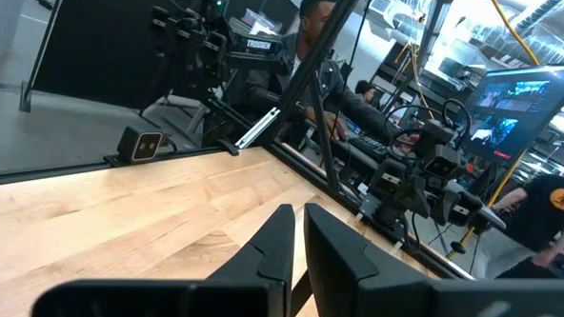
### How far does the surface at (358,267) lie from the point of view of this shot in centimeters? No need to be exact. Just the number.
6

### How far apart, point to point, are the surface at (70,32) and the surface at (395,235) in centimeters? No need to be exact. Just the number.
226

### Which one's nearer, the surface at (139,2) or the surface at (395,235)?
surface at (395,235)

